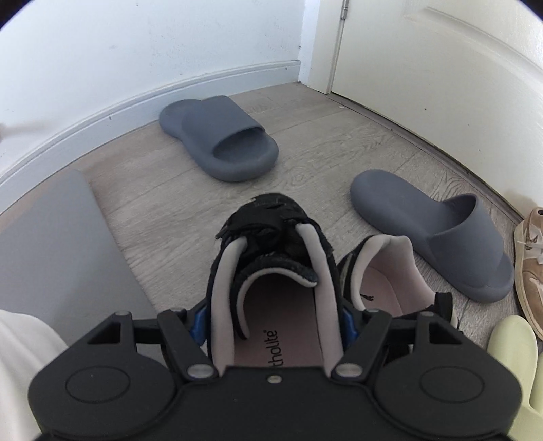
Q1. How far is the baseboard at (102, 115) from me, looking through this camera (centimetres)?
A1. 33.5

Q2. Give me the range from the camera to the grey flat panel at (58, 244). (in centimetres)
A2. 22.5

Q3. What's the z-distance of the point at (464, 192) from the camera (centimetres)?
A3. 38.5

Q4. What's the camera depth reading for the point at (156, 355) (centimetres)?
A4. 17.6

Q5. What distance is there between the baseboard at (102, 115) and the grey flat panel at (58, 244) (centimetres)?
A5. 25.2

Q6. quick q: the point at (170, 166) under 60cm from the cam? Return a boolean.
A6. True

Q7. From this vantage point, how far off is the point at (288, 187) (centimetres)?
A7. 33.2

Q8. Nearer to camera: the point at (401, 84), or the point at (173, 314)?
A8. point at (173, 314)

